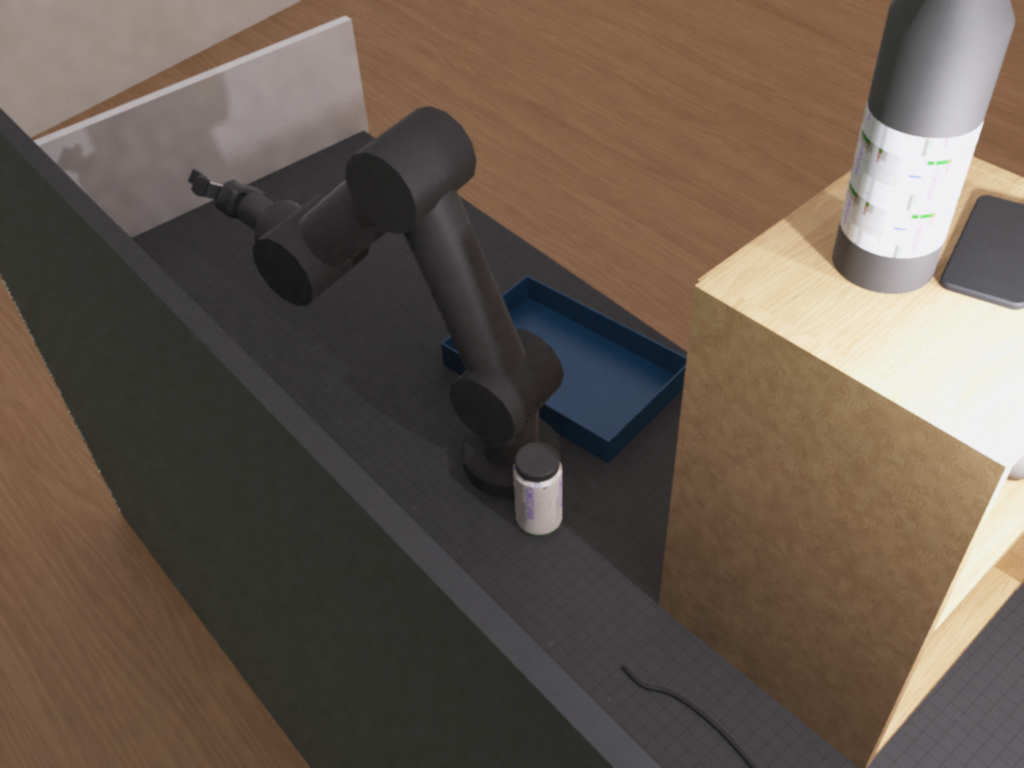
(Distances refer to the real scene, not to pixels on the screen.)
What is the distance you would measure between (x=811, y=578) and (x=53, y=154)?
1.348 m

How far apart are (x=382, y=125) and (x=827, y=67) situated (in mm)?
1459

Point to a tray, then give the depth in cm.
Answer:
[595, 367], 157.4 cm

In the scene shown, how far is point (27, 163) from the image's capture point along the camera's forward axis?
1056 mm

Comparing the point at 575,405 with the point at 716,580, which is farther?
the point at 575,405

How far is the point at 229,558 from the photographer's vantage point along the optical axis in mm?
1324

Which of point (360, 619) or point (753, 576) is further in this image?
point (753, 576)

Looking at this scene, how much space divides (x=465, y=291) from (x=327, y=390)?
42.3 cm

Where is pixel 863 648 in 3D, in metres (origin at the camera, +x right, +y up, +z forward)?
(0.342, -0.257, 1.010)

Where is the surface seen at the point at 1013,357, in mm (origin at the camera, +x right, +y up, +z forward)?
(405, 21, 839)

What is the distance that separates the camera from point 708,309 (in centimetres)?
91.8

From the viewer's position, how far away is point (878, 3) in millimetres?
3687

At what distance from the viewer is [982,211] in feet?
3.151

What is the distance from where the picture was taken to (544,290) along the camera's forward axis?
1.653m

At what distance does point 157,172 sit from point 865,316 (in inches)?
53.15

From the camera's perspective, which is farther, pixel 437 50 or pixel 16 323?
pixel 437 50

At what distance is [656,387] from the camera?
1.540m

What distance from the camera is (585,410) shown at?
4.964 feet
